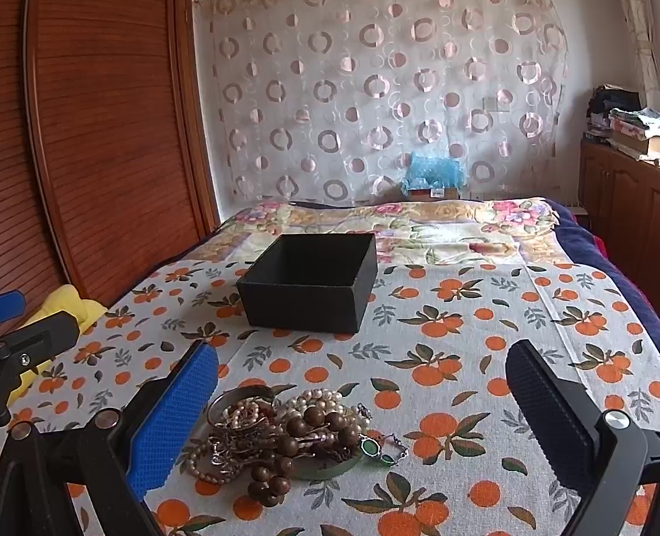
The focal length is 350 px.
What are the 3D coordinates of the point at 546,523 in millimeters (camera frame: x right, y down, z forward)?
(127, 162, 145)

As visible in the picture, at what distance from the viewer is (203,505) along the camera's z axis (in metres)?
0.197

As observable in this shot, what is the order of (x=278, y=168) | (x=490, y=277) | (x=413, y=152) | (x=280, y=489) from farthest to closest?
(x=278, y=168), (x=413, y=152), (x=490, y=277), (x=280, y=489)

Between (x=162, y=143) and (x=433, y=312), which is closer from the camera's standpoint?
(x=433, y=312)

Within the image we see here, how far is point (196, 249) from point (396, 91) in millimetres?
1470

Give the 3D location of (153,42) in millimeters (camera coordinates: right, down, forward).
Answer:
(-702, -840, 1029)

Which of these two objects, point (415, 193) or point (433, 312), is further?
point (415, 193)

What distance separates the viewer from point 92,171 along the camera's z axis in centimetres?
88.0

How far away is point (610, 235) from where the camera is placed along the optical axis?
1.474 m

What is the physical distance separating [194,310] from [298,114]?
1.930 metres

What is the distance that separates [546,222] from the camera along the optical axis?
1.179 m

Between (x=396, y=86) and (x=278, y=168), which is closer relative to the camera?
(x=396, y=86)

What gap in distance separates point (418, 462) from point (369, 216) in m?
1.301

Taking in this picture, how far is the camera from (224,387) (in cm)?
30.6

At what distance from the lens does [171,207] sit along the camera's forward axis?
1284 millimetres

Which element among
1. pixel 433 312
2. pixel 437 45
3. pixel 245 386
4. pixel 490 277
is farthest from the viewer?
pixel 437 45

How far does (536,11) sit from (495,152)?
38.04 inches

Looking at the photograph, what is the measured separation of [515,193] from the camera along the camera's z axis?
1.942 m

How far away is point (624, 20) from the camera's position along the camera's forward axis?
1.212 meters

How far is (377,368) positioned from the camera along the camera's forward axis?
1.005 feet

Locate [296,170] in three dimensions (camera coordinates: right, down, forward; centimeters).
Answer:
(-22.6, -63.1, 225.6)

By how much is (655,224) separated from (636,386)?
144.6 cm

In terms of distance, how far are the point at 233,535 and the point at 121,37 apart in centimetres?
135.0
